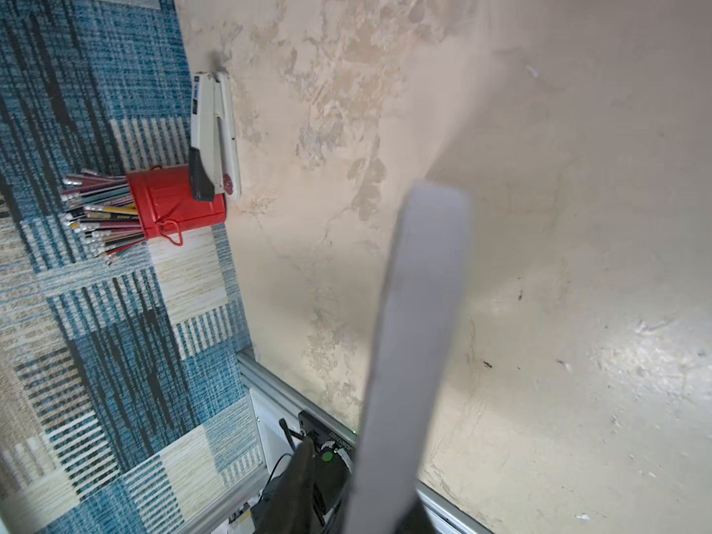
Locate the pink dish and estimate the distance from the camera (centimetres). I don't see a pink dish.
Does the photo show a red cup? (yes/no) yes
